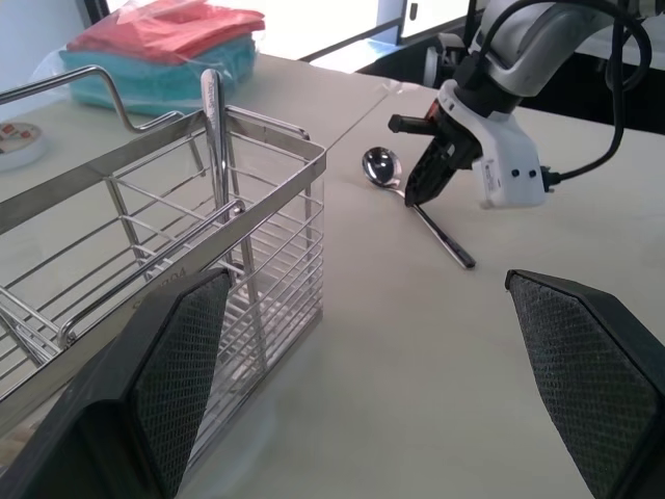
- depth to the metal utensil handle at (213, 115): 0.227 metres
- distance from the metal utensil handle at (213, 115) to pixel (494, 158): 0.187 metres
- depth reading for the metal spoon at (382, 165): 0.419 metres
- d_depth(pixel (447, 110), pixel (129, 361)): 0.252 metres
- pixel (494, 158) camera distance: 0.284 metres
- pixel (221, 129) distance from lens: 0.230 metres
